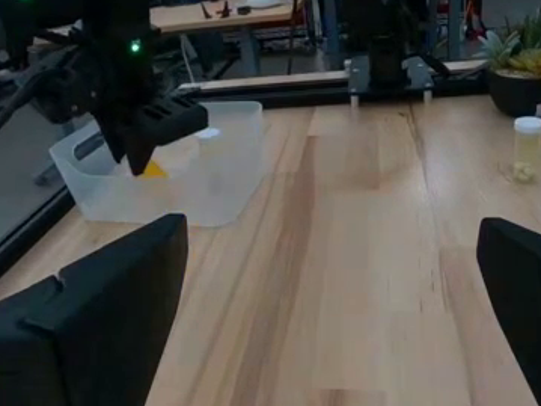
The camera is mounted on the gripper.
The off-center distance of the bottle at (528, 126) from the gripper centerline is 8.0 inches right.
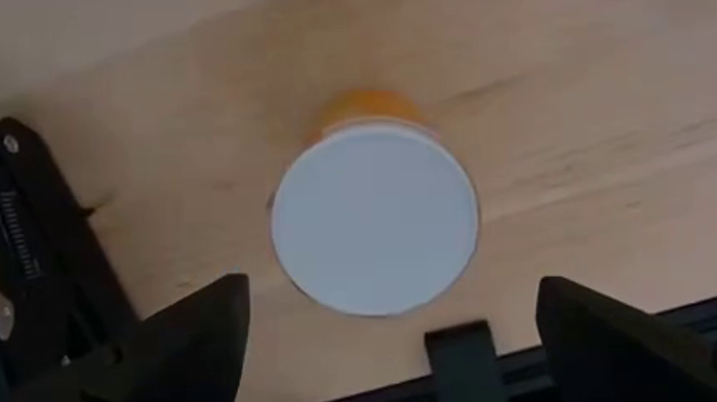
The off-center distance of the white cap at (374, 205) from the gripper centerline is 0.2 inches left.
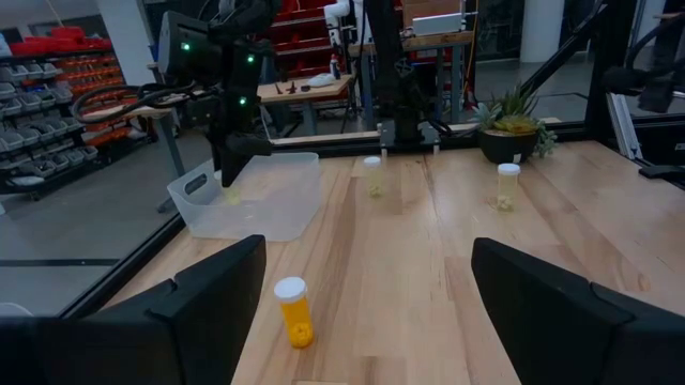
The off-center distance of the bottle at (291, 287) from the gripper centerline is 2.2 inches left.
